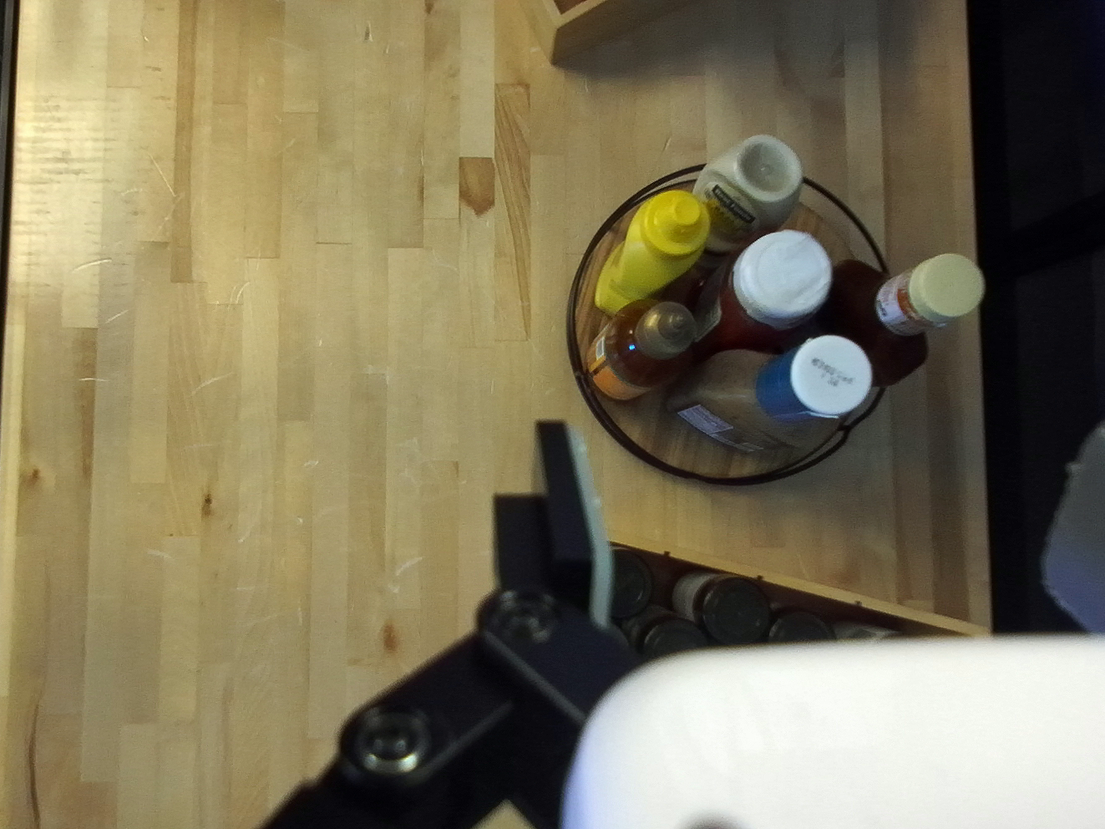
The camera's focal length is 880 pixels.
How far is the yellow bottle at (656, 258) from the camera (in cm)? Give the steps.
Physical size ≈ 4.2 cm
Edge pixels: (624, 238), (681, 273)
Size in the image = √((681 − 624)² + (273 − 238)²) = 67 px
Distance from the camera = focal length × physical size / size in the image = 880 × 4.2 / 67 = 55.2 cm
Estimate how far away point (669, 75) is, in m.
0.705
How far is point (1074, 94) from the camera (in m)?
0.802
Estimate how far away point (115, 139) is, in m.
0.697
